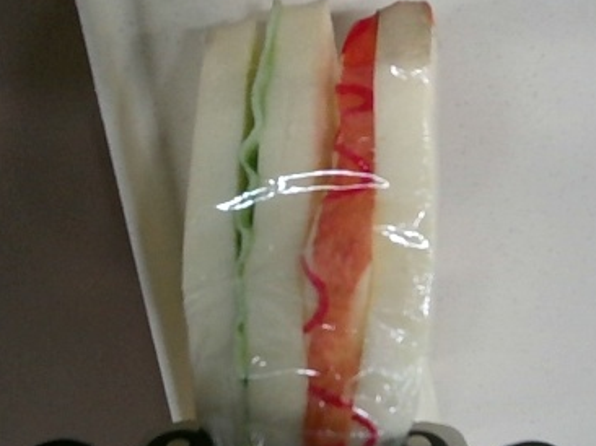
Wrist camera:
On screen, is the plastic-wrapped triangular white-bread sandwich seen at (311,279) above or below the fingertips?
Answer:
Above
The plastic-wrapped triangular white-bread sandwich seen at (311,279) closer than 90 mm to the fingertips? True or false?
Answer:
True
